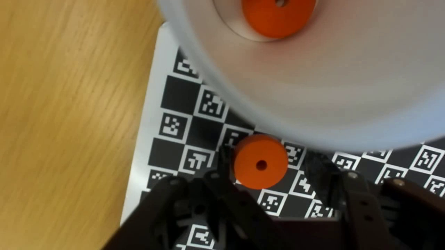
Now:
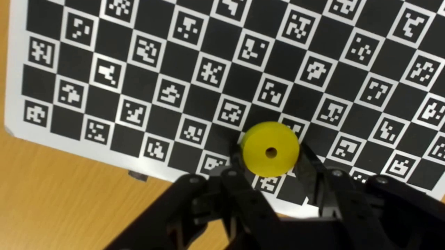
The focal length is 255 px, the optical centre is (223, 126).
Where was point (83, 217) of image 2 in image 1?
out of view
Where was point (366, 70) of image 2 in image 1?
hidden
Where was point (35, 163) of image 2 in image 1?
out of view
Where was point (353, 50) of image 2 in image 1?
hidden
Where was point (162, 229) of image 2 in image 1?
on the gripper
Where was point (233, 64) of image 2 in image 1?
hidden
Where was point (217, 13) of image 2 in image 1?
[292, 193]
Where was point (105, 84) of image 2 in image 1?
[199, 245]
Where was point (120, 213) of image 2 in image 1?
out of view
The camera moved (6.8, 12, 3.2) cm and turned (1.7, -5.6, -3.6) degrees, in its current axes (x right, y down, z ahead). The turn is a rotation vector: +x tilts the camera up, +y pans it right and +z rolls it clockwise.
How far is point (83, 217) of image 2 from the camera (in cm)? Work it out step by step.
Match in image 1: out of view, so can't triangulate
Depth by eye ≈ 22.1 cm
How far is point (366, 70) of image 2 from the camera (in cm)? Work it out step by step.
Match in image 1: hidden, so can't triangulate
Depth by eye ≈ 15.1 cm
